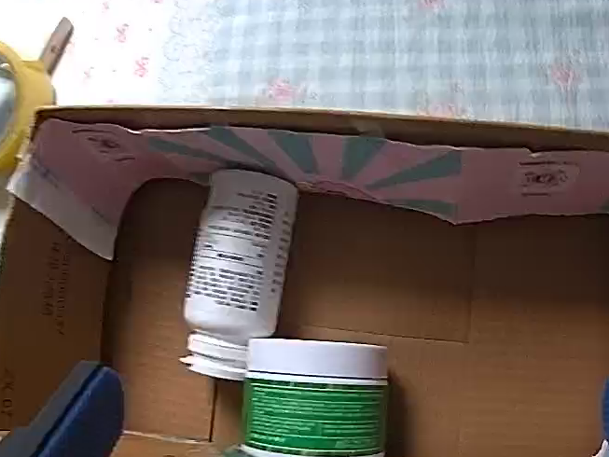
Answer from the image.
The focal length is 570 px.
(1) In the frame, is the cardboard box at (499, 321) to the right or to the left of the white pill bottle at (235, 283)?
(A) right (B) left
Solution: (A)
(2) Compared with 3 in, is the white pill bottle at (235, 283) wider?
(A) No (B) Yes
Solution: (A)
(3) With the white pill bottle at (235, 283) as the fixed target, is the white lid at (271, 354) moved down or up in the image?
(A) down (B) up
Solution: (B)
